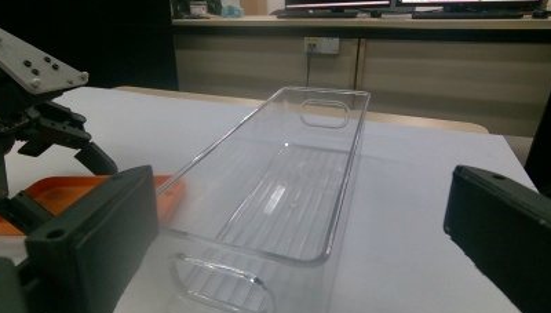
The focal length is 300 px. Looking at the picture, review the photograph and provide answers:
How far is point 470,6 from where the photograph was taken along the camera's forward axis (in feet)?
4.799

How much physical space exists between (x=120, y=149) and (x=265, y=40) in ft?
4.366

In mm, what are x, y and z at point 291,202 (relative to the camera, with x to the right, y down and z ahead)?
(14, 41, 274)

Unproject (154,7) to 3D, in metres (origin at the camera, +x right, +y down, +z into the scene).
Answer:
(-0.537, -0.663, 1.318)

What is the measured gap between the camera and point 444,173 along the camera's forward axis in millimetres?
313

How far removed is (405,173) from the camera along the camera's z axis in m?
0.316

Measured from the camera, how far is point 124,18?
1.380m

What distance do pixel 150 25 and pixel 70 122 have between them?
124.4 centimetres

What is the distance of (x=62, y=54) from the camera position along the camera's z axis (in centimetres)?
122.9

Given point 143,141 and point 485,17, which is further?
point 485,17

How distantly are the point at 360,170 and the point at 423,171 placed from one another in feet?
0.216

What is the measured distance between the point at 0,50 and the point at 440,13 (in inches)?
68.07

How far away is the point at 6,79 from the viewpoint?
0.207 meters

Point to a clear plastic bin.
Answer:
(284, 177)

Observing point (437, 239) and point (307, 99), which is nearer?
point (437, 239)

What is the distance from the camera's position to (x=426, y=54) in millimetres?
1367

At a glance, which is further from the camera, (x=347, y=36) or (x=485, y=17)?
(x=485, y=17)

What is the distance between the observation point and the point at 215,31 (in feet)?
4.110
